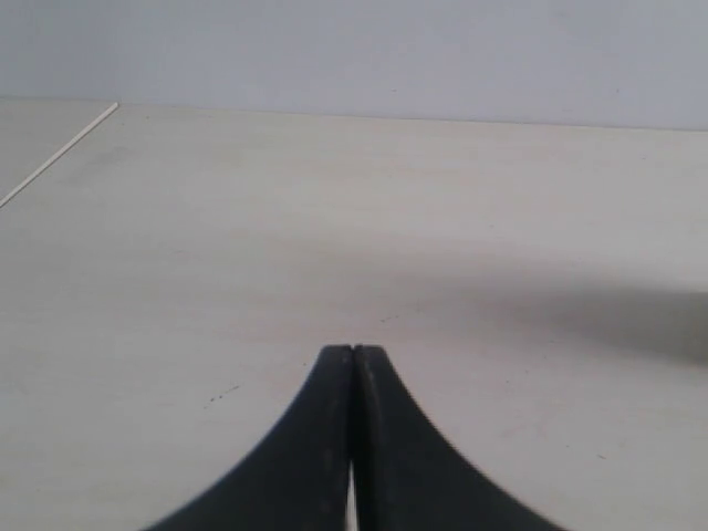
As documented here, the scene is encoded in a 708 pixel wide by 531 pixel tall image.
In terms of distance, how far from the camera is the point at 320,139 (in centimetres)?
61.4

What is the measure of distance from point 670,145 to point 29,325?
24.90 inches

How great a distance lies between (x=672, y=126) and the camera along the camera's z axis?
0.636m

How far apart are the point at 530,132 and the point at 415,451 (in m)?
0.607

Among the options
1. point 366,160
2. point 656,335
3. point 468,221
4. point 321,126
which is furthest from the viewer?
point 321,126

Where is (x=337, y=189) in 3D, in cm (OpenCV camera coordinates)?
(-1.3, -4.9, 52.3)

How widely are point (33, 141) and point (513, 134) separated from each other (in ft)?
1.759

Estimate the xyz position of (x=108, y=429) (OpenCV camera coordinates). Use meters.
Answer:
(-0.136, 0.106, 0.309)

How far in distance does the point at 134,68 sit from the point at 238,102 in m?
0.130

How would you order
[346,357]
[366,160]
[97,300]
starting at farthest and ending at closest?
[366,160]
[97,300]
[346,357]

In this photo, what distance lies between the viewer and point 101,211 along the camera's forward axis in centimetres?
49.1

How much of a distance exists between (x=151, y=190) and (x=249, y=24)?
0.232 metres

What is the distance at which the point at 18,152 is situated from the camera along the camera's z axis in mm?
584

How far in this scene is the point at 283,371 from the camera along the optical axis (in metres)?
0.342

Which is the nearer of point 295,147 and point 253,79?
point 295,147

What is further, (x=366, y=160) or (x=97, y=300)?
(x=366, y=160)

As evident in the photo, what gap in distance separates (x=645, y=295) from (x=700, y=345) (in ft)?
0.167

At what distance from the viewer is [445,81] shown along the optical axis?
63.2 cm

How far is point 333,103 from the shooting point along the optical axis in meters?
0.664

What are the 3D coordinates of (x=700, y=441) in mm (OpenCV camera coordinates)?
(192, 110, 302)

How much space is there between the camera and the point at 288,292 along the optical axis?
0.402 m

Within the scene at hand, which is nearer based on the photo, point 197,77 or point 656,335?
point 656,335

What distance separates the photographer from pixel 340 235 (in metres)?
0.462
